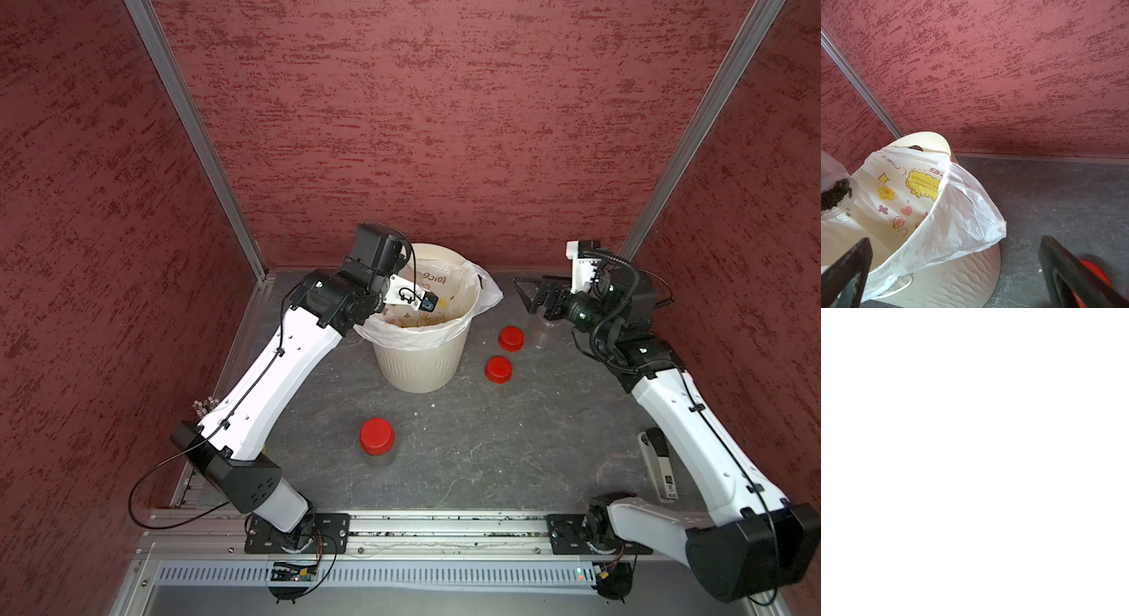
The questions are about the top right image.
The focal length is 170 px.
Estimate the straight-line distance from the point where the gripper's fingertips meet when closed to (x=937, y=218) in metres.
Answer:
0.103

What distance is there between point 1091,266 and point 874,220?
16.58 inches

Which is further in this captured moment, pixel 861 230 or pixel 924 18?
pixel 924 18

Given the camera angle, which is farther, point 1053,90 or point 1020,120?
point 1020,120

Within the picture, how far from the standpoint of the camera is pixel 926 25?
1.376 ft

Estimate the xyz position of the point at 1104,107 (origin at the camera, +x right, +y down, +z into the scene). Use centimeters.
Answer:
(28.1, -9.7, 41.7)

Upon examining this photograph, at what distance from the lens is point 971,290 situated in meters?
0.307

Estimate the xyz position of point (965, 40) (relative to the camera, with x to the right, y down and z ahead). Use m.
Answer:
(-0.025, -0.257, 0.412)

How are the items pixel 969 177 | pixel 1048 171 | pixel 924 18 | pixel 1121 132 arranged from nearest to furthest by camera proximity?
pixel 969 177, pixel 924 18, pixel 1121 132, pixel 1048 171

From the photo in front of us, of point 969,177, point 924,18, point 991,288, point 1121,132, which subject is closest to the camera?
point 969,177

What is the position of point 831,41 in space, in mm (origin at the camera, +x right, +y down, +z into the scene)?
(-547, -402, 587)

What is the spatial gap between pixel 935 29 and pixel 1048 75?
0.956 ft

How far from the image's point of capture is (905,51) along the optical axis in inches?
19.64

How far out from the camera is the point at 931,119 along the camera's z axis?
0.693 meters

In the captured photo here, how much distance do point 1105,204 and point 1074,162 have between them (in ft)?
0.423

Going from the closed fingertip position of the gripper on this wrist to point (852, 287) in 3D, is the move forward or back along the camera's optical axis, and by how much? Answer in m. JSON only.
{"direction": "back", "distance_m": 0.019}

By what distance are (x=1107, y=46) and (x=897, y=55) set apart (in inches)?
20.83

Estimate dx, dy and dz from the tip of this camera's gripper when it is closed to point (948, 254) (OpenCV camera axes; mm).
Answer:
(-20, 59, 103)

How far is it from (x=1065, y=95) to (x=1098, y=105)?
68mm

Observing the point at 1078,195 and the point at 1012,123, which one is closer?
the point at 1078,195

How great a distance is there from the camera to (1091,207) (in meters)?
0.428

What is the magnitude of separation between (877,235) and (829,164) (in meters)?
0.175

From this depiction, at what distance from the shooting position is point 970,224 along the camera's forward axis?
0.709ft

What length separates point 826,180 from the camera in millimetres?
212

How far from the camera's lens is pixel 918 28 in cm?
43.2

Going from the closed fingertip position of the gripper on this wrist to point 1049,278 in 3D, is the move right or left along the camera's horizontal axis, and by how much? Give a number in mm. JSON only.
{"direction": "right", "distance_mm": 49}

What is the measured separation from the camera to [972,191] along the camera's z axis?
21.1 centimetres
